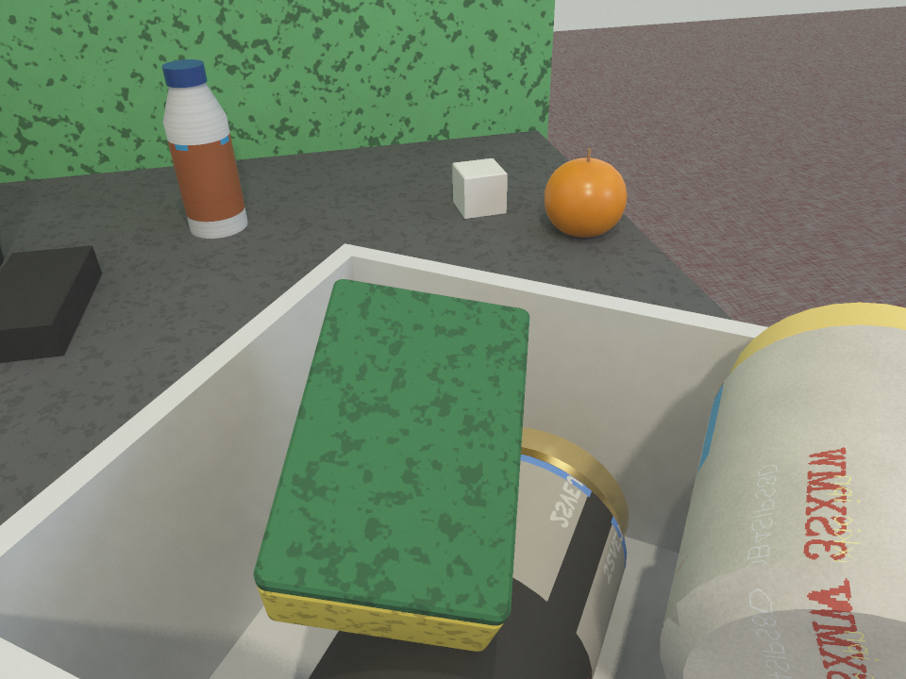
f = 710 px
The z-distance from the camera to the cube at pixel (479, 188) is 59.1 centimetres.
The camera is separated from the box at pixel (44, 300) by 45.8 centimetres.
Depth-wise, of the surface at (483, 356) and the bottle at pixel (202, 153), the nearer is the surface at (483, 356).
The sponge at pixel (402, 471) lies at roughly 18.2 centimetres from the camera.
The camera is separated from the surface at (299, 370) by 28.0 centimetres.
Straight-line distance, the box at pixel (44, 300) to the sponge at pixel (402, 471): 37.8 centimetres.
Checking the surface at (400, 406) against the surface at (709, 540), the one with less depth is the surface at (709, 540).
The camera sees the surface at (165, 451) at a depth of 21.9 centimetres.
